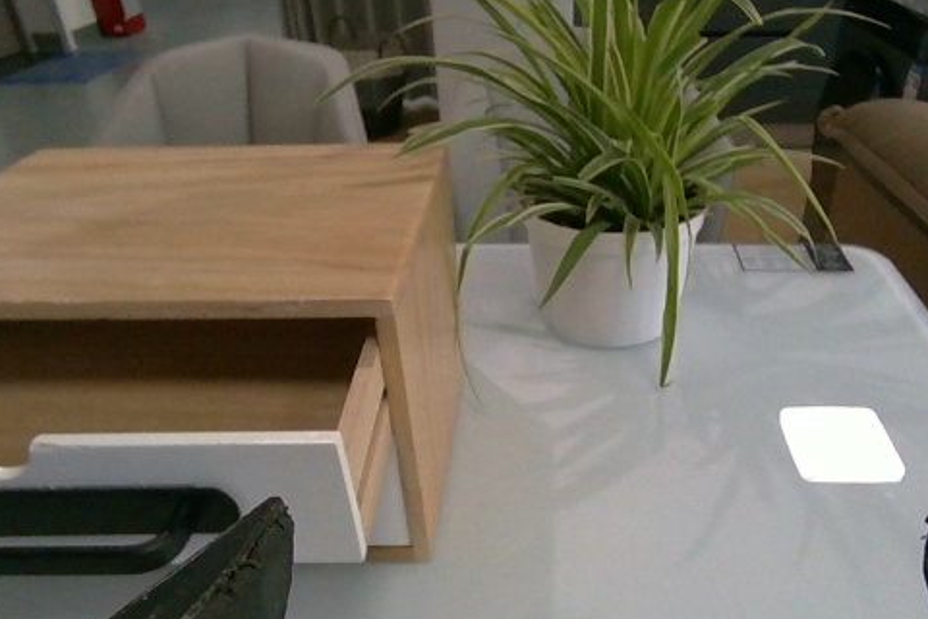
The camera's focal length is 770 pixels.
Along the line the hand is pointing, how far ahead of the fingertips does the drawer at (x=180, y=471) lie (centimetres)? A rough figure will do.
20 centimetres
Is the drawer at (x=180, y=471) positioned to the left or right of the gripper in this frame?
Left
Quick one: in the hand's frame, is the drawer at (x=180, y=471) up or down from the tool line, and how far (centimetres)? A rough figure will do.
Down by 15 centimetres
